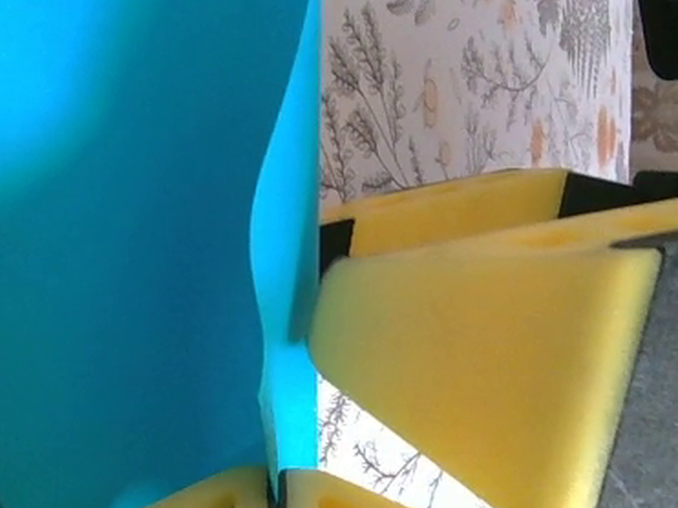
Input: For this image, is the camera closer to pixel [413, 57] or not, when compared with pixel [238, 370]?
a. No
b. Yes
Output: a.
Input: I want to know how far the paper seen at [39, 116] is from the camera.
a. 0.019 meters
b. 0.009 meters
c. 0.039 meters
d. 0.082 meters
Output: d.
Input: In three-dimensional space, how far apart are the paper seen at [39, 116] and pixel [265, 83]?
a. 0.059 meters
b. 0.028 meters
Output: b.
